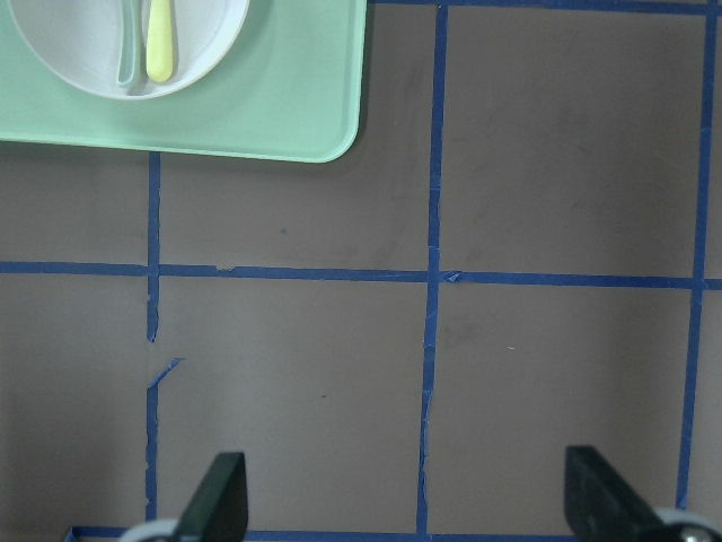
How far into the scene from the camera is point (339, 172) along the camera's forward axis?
0.45m

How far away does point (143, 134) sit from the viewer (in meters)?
0.45

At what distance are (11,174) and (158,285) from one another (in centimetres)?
15.6

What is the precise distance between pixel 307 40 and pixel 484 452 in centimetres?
39.3

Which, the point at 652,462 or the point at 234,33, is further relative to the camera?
the point at 652,462

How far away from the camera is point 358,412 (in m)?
0.47

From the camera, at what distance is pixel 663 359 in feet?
1.54

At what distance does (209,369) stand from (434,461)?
217 millimetres

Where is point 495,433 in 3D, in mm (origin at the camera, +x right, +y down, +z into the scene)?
(120, 144, 471)

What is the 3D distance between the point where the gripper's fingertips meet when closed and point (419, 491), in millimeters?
345

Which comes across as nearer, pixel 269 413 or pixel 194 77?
pixel 194 77

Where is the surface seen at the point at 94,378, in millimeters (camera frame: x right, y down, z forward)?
(-236, 93, 461)

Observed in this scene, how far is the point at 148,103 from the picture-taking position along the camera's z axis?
44.6 centimetres

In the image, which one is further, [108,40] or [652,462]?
[652,462]

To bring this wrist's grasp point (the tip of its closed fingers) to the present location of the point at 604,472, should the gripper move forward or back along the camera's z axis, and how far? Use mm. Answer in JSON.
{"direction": "back", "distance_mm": 33}

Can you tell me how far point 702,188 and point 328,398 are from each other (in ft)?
1.24

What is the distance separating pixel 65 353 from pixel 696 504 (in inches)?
23.07

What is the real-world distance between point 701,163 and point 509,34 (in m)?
0.20

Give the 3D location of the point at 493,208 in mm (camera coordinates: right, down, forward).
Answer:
(114, -56, 458)

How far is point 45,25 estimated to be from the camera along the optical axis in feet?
1.44

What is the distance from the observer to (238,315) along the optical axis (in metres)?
0.46

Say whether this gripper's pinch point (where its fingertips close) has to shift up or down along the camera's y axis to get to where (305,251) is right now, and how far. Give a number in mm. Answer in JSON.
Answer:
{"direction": "up", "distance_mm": 77}

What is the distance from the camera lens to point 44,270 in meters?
0.45

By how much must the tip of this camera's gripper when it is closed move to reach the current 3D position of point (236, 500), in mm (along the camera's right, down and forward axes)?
(-45, 1, -26)

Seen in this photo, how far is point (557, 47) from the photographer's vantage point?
449 mm
